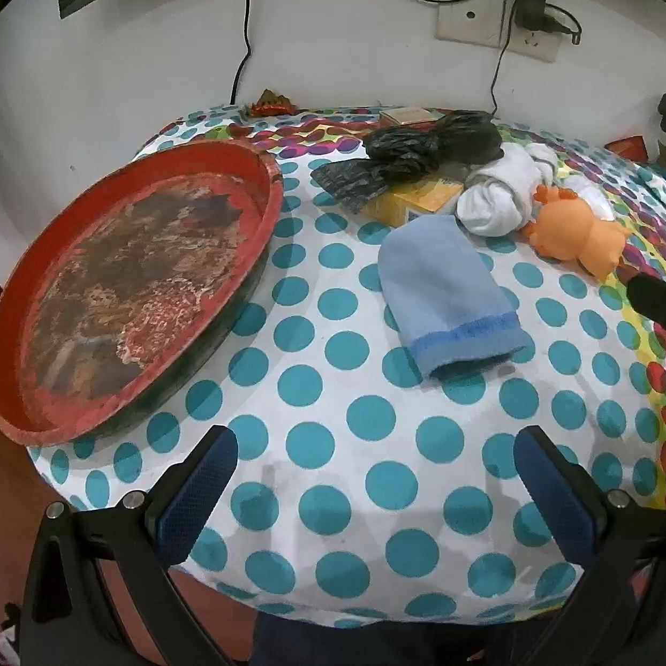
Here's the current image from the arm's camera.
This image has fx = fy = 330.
deeper object, the worn red round tray @ (131, 287) vs the blue cloth @ (452, 314): worn red round tray
3D distance between the worn red round tray @ (131, 287) and the blue cloth @ (452, 314) (cm): 23.9
the blue cloth @ (452, 314) span across (cm): 5.7
